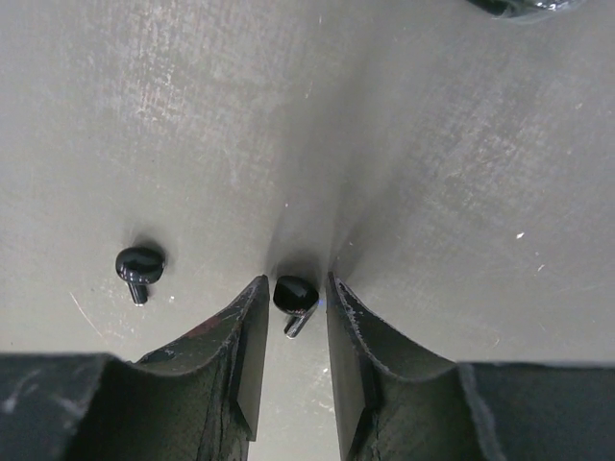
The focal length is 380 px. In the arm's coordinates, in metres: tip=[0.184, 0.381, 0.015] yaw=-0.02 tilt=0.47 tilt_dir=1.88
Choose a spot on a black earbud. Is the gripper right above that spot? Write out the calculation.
Black earbud: at (139, 266)
Where the gripper would land: (298, 284)
Offset right in the picture ≈ -0.063 m
Offset up in the picture ≈ 0.006 m
Picture right, in the arm's axes = (cos(yaw), sin(yaw)) = (cos(-0.02), sin(-0.02)) = (1.000, -0.020)
Picture up, in the arm's axes = (-sin(yaw), cos(yaw)) = (0.020, 1.000)
Move = offset right × picture right + offset up × picture up = -0.063 × (1.000, -0.020) + 0.006 × (0.020, 1.000) = (-0.063, 0.007) m
Target = tip + move = (0.184, 0.381) + (-0.063, 0.007) = (0.121, 0.388) m
Length of the move = √((-0.063)² + 0.007²) = 0.063 m
Lined up (within 0.02 m)? 0.063 ≥ 0.02, so no
